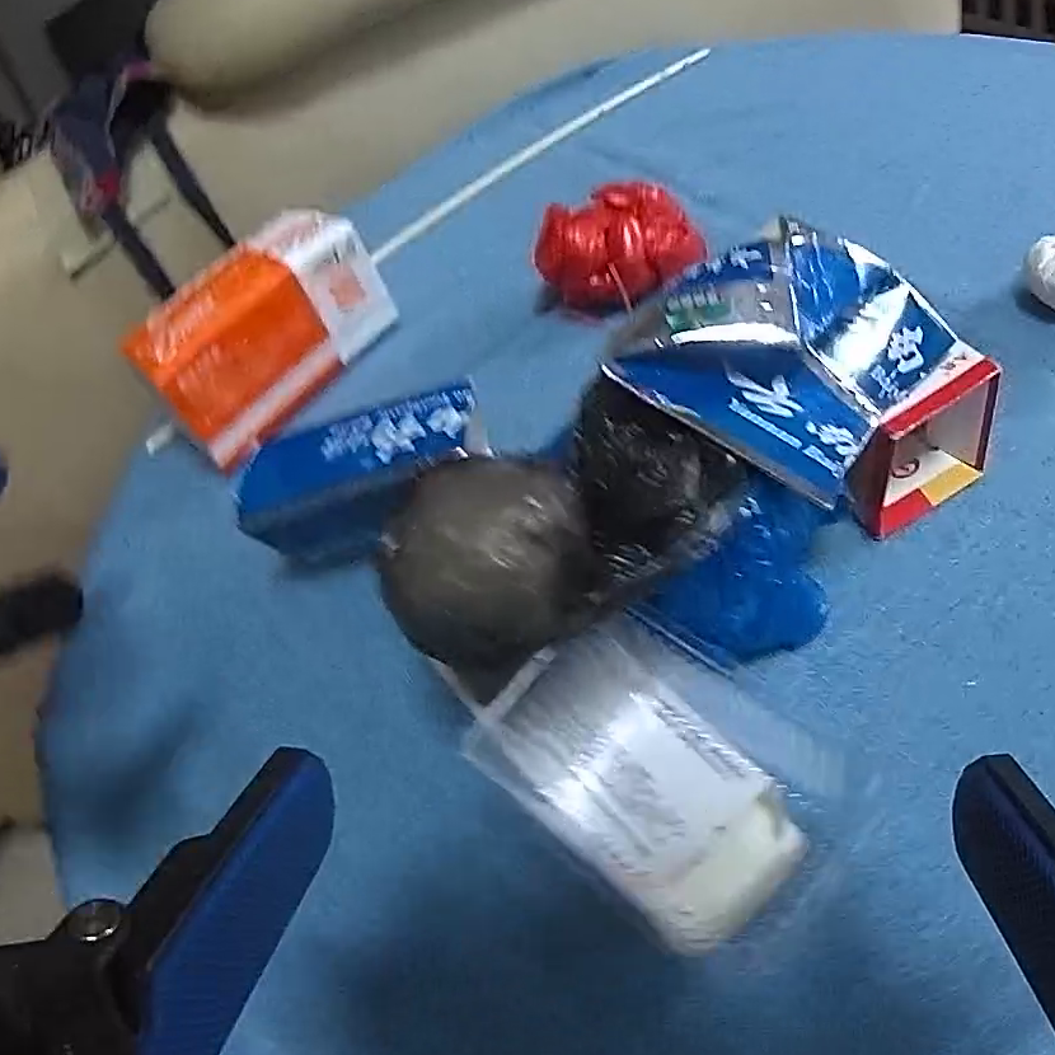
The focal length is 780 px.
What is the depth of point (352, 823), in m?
0.225
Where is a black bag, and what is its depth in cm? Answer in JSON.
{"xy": [498, 568], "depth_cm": 15.7}
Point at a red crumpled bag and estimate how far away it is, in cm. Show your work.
Pixel: (619, 244)
Edges: (537, 277), (690, 219)
Apparent size = √((690 - 537)² + (277 - 219)²) = 164 px
Real size ≈ 7.8 cm
Distance from the camera = focal length · real size / apparent size = 780 · 7.8 / 164 = 37.1 cm
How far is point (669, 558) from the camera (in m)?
0.173
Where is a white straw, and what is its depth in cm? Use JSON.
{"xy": [534, 151], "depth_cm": 54.1}
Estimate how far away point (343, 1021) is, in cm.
18.2
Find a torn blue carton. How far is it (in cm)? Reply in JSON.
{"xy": [803, 384], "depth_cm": 20.5}
